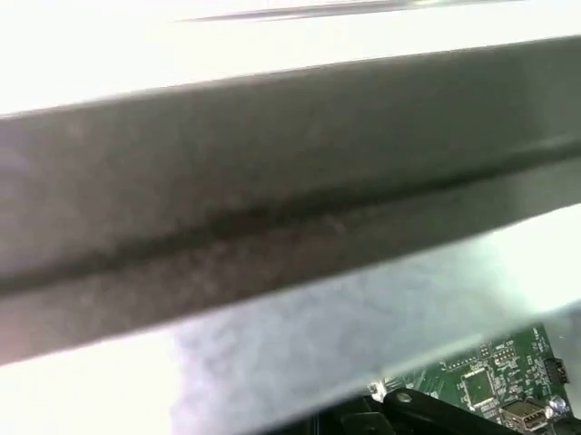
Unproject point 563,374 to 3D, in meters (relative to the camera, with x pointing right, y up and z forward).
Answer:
(0.148, -0.083, 0.192)

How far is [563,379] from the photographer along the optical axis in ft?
0.631

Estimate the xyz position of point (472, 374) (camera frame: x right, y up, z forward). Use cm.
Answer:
(9.5, -7.9, 18.5)

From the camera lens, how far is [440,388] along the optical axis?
0.180 m

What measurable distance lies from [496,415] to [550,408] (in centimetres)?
2.5

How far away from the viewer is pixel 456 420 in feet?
0.313

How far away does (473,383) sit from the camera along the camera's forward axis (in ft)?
0.603

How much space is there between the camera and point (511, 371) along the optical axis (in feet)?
0.623

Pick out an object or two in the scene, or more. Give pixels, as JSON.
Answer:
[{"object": "case wall", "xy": [272, 209]}]

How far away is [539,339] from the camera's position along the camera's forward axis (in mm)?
197

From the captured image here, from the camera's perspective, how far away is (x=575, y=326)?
218mm

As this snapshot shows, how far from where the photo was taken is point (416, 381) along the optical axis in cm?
17.4

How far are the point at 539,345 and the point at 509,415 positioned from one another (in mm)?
43
